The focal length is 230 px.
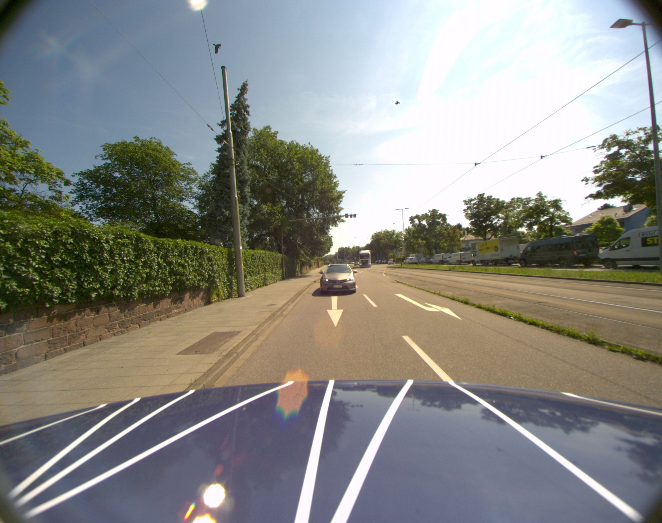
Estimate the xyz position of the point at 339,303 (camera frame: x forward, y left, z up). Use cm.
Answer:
(938, -27, -158)

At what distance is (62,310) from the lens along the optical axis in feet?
13.3

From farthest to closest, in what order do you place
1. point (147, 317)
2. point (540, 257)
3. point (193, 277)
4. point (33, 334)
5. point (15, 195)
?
point (540, 257)
point (15, 195)
point (193, 277)
point (147, 317)
point (33, 334)

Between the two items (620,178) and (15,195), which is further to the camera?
(620,178)

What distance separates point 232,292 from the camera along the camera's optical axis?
10.7 metres

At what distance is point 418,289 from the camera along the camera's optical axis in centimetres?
1226

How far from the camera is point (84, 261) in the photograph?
4323 millimetres

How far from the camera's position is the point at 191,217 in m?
19.1

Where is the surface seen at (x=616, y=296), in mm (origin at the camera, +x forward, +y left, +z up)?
(7740, -9466, -1075)

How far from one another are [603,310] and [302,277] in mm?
22993

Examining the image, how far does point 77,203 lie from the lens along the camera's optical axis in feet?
46.1

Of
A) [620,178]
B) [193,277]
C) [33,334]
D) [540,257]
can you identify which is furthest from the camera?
[540,257]

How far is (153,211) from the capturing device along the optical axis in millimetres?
17079

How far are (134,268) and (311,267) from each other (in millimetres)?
43787

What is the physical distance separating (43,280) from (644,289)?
16468 mm

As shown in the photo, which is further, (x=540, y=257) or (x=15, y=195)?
(x=540, y=257)

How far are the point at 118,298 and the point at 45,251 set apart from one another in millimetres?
1658

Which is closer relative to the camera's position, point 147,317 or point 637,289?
point 147,317

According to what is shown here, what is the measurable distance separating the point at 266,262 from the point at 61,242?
39.3 ft

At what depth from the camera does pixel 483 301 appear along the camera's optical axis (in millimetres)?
8177

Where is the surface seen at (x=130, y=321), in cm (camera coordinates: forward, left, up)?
(554, 482, -138)

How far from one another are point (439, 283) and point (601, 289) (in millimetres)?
6536

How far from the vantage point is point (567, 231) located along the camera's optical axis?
48.4 metres
